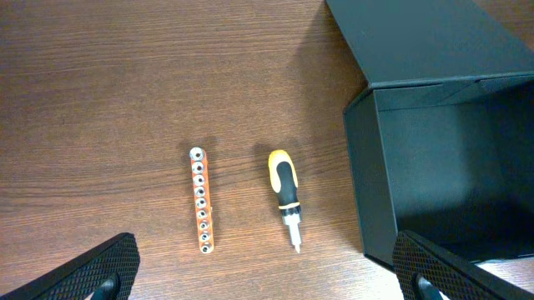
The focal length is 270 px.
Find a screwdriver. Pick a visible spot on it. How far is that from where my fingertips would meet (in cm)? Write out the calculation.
Where the fingertips would meet: at (264, 246), depth ≈ 9.5 cm
Screwdriver: at (284, 183), depth ≈ 30.3 cm
Ahead = object depth - fingertip depth = 30.3 - 9.5 = 20.8 cm
Right of the fingertips ≈ 2.0 cm
Down from the fingertips ≈ 0.3 cm
Straight-line distance = √(ahead² + right² + down²) = √(20.8² + 2.0² + 0.3²) = 20.9 cm
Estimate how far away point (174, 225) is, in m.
0.317
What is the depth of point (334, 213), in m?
0.330
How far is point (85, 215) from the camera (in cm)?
31.3
